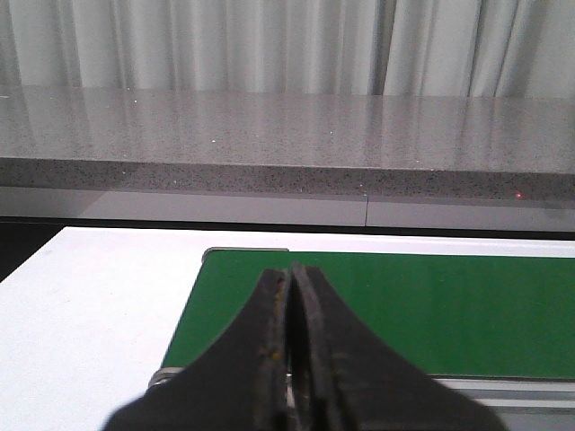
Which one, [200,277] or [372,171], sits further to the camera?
[372,171]

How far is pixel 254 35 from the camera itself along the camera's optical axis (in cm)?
102.3

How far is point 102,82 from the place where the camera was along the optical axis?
3.519 feet

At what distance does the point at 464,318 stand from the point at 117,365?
27.7 centimetres

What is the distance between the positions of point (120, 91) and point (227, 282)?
2.885 feet

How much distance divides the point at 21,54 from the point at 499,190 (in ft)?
3.509

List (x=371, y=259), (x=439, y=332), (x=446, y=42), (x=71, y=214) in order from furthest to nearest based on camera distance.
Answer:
1. (x=446, y=42)
2. (x=71, y=214)
3. (x=371, y=259)
4. (x=439, y=332)

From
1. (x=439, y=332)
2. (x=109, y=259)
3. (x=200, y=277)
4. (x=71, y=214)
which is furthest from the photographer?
(x=71, y=214)

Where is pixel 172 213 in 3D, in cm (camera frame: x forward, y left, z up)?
(60.9, 15.9, -2.4)

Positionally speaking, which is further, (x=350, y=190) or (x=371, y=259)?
(x=350, y=190)

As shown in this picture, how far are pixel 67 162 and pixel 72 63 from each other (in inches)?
23.19

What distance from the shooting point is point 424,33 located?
101.9 cm

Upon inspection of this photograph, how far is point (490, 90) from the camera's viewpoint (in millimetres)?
1074

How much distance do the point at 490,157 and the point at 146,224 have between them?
0.483 m

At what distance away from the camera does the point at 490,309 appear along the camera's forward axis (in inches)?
13.15

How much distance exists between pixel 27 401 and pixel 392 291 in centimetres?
28.9

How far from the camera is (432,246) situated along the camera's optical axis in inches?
22.47

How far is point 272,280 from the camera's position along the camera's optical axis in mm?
108

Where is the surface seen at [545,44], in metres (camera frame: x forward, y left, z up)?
(1.041, -0.603, 0.354)

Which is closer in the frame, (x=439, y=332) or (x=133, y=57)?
(x=439, y=332)

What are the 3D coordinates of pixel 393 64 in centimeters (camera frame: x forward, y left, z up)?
(104.4, -24.7, 31.0)

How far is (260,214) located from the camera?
60.4cm

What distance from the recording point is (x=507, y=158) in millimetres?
602
